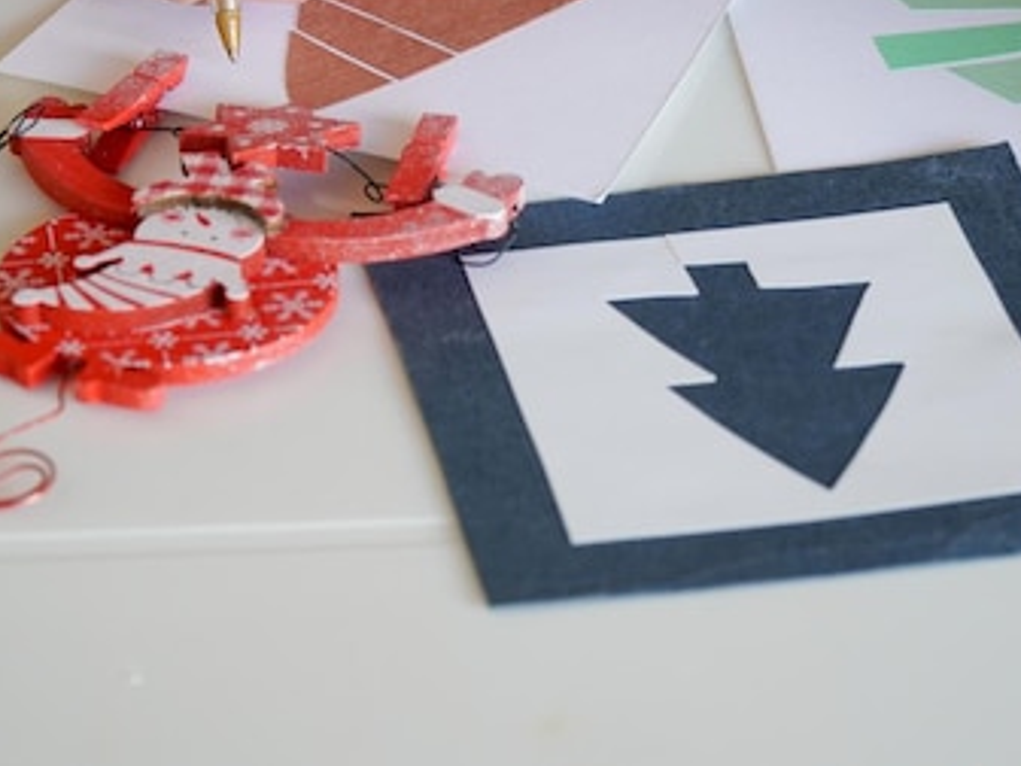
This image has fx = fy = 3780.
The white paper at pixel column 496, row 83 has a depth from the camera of 0.81 m.
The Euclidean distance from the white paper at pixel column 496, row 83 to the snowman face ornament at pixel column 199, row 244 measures 0.10 m.
